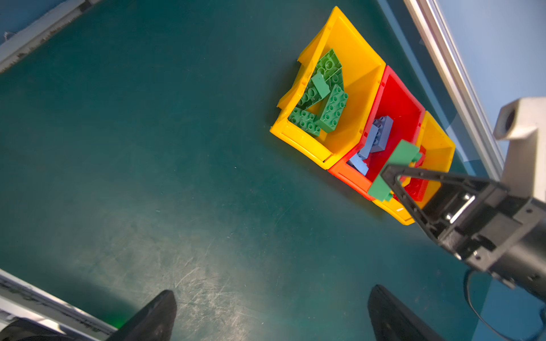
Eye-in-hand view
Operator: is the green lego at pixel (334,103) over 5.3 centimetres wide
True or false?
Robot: false
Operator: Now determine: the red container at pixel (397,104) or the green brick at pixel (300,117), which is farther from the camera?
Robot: the red container
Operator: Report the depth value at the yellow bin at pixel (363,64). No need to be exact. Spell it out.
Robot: thirty-two centimetres
